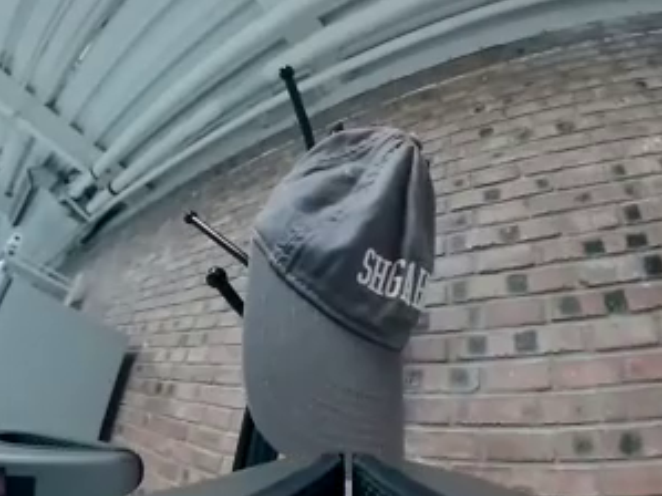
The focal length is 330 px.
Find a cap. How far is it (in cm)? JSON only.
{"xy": [344, 235], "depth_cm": 19.3}
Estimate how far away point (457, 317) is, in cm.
63.9
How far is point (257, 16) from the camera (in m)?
1.31
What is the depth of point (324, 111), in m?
1.37
